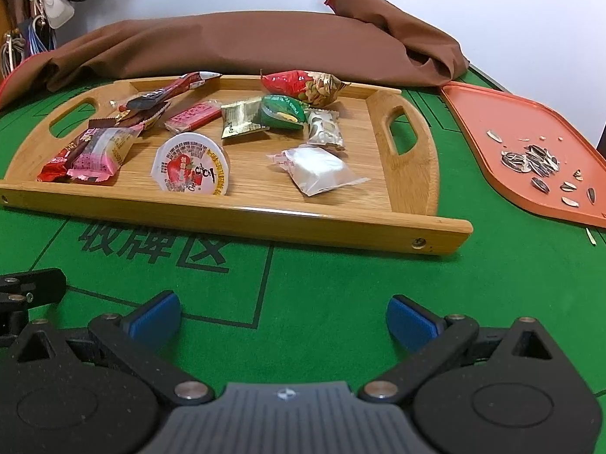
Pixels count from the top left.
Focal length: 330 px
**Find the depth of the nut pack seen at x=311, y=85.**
Somewhere near 294 millimetres.

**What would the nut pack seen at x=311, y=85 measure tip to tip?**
Looks like 77 millimetres.

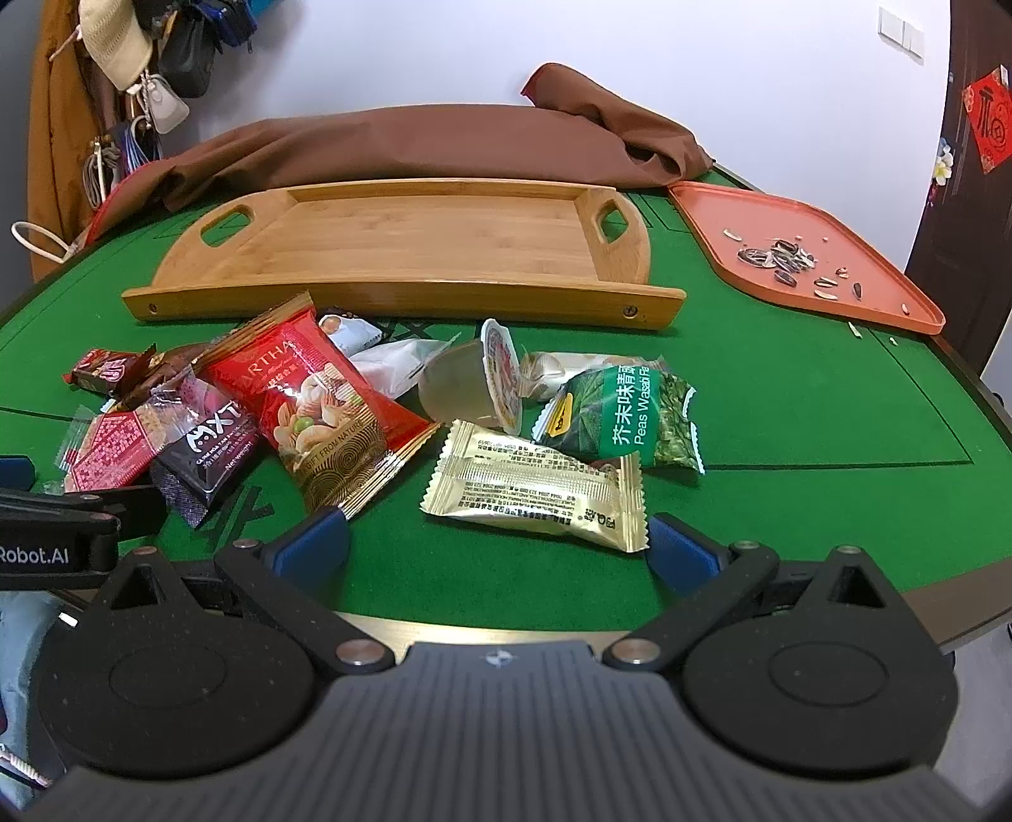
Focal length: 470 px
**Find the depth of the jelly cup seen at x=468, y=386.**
Somewhere near 180 millimetres.

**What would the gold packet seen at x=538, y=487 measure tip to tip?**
Looks like 77 millimetres.

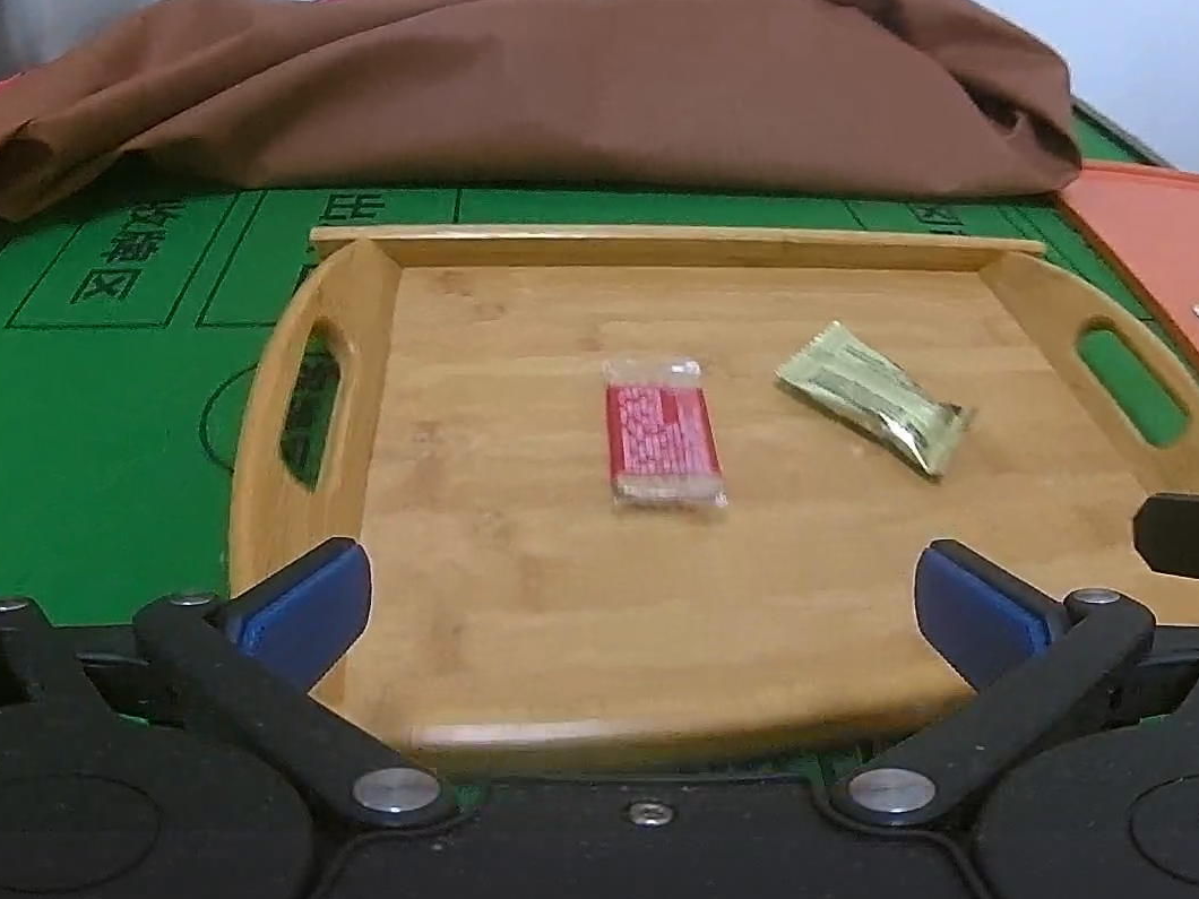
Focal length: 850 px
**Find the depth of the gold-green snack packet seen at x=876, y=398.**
Somewhere near 315 millimetres.

